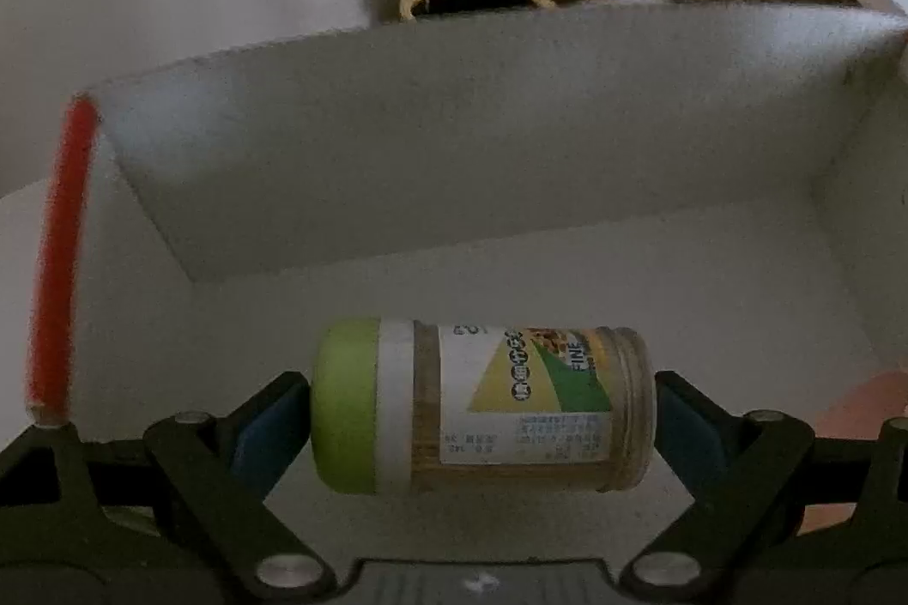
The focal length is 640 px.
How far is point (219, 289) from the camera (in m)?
0.230
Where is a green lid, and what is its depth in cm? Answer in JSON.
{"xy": [345, 362], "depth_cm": 11.6}
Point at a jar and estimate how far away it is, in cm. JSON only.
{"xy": [411, 405], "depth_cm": 11.2}
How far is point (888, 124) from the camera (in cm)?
19.5
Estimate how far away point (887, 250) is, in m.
0.204
